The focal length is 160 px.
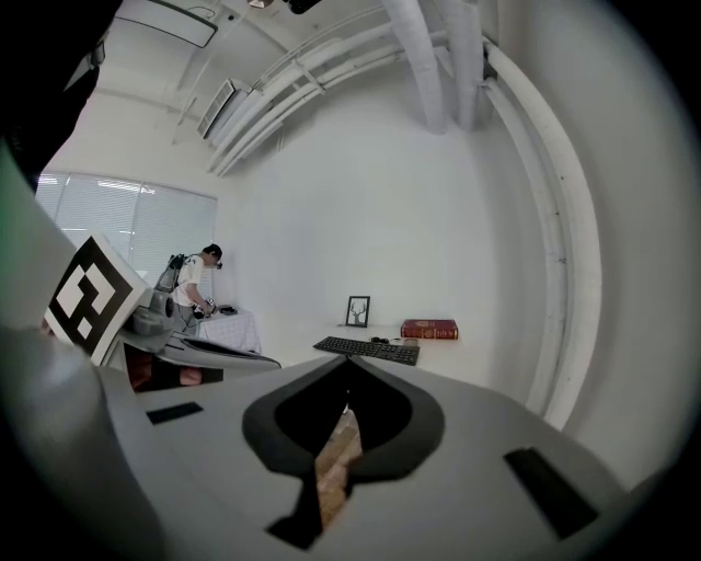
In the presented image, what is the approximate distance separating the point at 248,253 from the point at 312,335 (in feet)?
5.277

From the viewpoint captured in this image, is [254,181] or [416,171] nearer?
[416,171]

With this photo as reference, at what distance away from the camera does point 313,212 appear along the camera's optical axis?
1306 millimetres

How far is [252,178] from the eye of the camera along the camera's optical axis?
1939mm

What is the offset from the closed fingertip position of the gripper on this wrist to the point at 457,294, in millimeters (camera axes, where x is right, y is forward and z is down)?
(580, 694, 41)

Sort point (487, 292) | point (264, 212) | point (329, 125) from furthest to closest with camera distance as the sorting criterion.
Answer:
point (264, 212), point (329, 125), point (487, 292)

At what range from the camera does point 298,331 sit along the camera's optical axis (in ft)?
4.599

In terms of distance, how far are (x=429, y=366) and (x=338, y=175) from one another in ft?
4.427

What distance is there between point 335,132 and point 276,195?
2.889 ft

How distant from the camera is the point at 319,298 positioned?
127.7cm

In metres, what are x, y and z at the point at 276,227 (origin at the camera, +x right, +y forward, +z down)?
(-0.764, 1.569, -0.507)

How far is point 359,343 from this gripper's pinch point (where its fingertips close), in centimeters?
62.5

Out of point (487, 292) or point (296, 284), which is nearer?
point (487, 292)

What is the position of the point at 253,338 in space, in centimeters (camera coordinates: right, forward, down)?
(-118.7, 177.2, 74.6)

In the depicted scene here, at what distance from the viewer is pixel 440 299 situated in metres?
0.845

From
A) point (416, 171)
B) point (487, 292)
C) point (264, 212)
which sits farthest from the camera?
point (264, 212)

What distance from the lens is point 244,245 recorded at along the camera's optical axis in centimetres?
193.6

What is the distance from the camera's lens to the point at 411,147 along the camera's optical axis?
2.928 ft

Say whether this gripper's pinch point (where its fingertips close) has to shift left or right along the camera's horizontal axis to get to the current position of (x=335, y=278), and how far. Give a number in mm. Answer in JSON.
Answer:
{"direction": "left", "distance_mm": 106}

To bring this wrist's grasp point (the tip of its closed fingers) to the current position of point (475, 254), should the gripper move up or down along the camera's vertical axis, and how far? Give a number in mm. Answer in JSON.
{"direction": "up", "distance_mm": 170}

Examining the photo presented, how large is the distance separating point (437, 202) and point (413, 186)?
18.0 cm

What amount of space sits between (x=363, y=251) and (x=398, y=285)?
32.1 centimetres

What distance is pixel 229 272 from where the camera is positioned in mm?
2106

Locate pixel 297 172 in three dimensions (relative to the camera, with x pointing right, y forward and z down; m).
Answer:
(-0.532, 1.434, -1.032)

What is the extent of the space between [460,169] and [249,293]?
2353mm

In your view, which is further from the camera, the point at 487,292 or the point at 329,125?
the point at 329,125

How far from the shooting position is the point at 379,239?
1.026 m
